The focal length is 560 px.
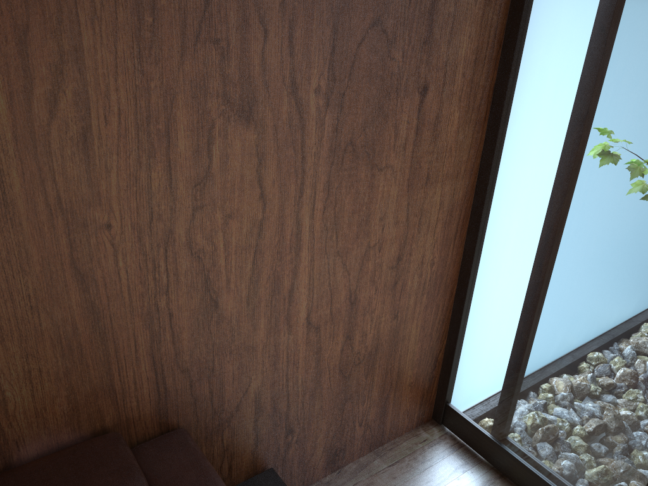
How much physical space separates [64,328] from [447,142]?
108 cm

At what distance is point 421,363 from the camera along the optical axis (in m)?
1.95

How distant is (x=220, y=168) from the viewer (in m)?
1.18

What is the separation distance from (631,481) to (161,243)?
4.57ft

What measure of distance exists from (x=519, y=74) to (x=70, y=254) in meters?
1.23

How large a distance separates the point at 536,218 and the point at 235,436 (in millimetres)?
1039

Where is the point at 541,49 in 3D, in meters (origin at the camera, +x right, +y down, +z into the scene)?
(0.55, -0.52, 1.49)

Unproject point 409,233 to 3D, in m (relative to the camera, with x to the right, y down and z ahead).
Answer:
(0.22, -0.04, 1.64)

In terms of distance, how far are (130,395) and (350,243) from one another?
0.65 metres

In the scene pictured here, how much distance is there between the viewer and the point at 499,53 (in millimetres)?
1571

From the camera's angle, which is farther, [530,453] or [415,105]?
[530,453]

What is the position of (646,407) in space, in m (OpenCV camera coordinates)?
(0.82, 0.42, 1.46)

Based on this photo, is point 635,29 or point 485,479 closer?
point 635,29

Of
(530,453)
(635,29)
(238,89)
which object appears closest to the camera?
(238,89)

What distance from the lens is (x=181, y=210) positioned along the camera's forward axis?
3.81 ft

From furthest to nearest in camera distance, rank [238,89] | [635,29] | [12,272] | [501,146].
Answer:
[501,146] > [635,29] > [238,89] > [12,272]

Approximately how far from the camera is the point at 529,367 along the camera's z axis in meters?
1.74

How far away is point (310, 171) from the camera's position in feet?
4.35

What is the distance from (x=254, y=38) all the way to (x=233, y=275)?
52cm

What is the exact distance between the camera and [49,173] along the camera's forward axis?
3.21ft

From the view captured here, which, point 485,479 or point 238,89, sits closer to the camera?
point 238,89

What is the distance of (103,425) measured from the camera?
1248 millimetres

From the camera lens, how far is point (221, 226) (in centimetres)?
123
